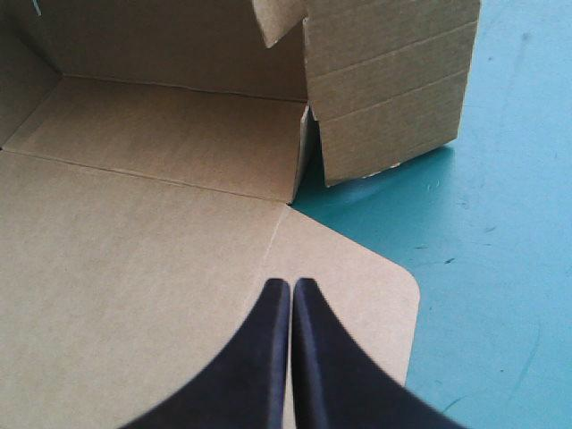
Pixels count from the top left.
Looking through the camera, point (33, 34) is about 38.4 centimetres away.
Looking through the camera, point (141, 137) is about 36.3 centimetres away.
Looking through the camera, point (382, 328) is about 24.9 centimetres away.
